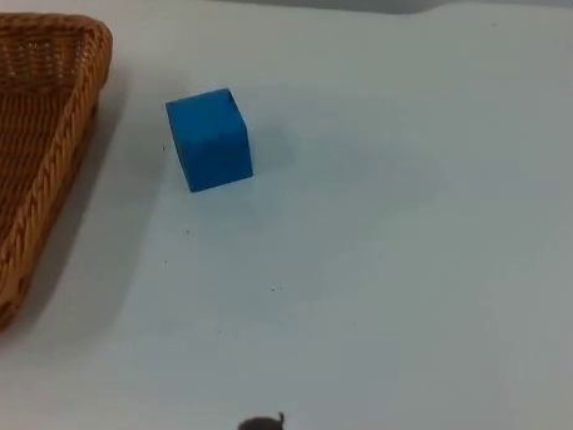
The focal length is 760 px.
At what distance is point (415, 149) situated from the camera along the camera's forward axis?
1.939 ft

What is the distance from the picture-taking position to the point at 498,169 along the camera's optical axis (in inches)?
22.40

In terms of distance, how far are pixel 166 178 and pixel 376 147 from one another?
16.4 centimetres

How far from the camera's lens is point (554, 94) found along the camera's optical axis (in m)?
0.624

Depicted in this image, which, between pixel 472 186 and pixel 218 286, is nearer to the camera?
pixel 218 286

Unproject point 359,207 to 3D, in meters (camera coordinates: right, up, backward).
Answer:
(0.053, 0.006, -0.553)

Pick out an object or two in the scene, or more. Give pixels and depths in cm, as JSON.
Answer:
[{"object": "blue cube", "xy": [208, 139], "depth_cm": 54.1}]

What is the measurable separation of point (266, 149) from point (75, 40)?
0.569ft

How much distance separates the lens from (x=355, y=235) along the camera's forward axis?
53.6cm

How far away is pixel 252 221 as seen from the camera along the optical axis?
1.808 ft

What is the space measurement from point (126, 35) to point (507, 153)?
362mm

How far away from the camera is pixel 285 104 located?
0.638 m

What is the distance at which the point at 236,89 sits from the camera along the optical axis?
65.7 centimetres

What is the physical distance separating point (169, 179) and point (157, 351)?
0.508 feet

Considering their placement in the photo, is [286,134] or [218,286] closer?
[218,286]

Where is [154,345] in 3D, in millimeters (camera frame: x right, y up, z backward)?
(-83, -83, -484)

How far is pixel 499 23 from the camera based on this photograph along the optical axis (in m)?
0.696

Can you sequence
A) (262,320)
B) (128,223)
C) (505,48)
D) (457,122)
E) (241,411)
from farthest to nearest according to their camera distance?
(505,48)
(457,122)
(128,223)
(262,320)
(241,411)
